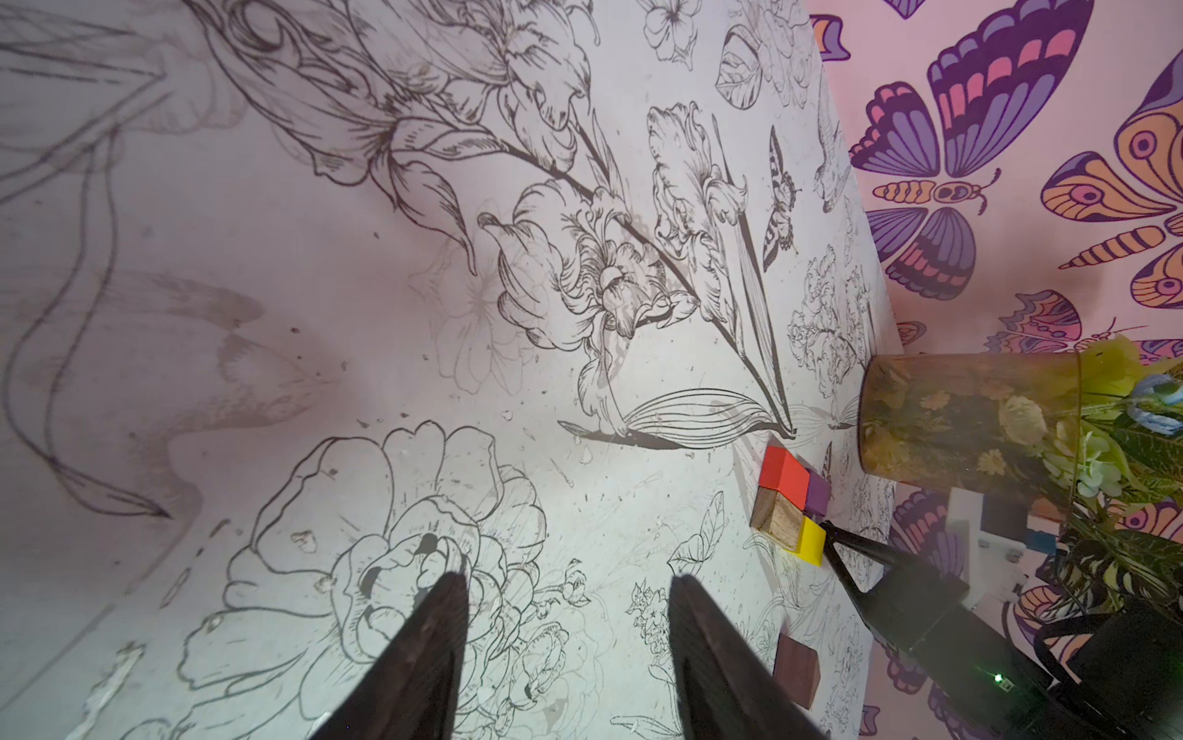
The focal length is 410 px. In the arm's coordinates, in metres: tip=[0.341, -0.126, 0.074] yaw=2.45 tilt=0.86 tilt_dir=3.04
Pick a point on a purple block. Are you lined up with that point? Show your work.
Purple block: pixel (819, 486)
Where the gripper would land if lowered vertically: (442, 516)
Gap right in the picture ~ 0.344 m
Gap up in the picture ~ -0.063 m, after correcting for the viewing angle (in raw pixels, the point is above the landing spot)
Picture right, in the arm's axes = (cos(yaw), sin(yaw)) = (cos(2.45), sin(2.45)) = (-0.770, 0.638)
Picture up, in the arm's axes = (-sin(yaw), cos(yaw)) = (-0.638, -0.770)
Move = gap right * picture right + gap up * picture up = 0.344 * (-0.770, 0.638) + (-0.063) * (-0.638, -0.770) = (-0.225, 0.268) m
Goal = tip + move = (0.341, -0.126) + (-0.225, 0.268) = (0.116, 0.142) m
Length of the move = sqrt((-0.225)**2 + 0.268**2) = 0.350 m
Lined up (within 0.02 m)? 0.350 >= 0.02, so no
